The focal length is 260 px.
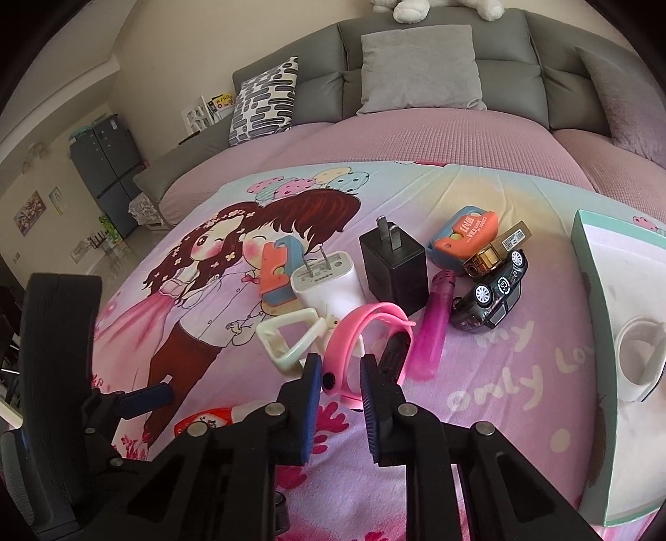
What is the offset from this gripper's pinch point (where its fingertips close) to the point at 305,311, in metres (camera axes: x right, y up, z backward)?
(-0.018, 0.028, -0.004)

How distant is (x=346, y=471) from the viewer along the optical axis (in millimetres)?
112

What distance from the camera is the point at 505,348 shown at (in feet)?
0.428

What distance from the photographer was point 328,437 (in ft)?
0.420

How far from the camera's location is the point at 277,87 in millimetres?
782

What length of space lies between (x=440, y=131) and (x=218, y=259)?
0.464 metres

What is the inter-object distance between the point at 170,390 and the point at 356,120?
0.751 m

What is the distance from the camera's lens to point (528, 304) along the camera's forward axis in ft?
0.463

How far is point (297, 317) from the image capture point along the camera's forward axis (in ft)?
0.435

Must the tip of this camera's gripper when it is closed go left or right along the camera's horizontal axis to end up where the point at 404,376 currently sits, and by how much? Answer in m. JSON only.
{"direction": "right", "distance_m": 0.038}

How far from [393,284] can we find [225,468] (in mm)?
123

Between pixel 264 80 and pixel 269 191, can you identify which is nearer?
pixel 269 191

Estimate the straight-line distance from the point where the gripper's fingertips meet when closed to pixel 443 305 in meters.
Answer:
0.077

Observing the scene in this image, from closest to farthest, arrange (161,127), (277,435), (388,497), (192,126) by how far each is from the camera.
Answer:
(277,435) → (388,497) → (192,126) → (161,127)

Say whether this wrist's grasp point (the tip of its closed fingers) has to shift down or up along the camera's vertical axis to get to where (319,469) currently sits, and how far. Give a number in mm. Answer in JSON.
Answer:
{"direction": "down", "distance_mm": 59}

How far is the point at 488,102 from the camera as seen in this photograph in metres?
0.524

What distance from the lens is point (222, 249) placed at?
297 mm

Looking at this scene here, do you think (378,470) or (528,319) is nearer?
(378,470)

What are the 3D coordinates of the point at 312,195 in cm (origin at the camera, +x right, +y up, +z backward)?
(-3.2, 12.8, -31.5)

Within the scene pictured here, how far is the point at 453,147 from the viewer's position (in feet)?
1.143

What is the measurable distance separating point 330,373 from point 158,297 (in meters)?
0.287

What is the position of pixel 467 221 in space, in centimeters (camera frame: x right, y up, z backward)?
(10.6, 5.9, -18.4)

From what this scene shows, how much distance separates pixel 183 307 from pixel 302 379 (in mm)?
218

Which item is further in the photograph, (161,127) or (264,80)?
(161,127)

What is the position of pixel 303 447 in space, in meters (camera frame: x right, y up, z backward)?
(-0.010, -0.045, -0.065)

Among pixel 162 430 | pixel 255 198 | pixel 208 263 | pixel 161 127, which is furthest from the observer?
pixel 161 127
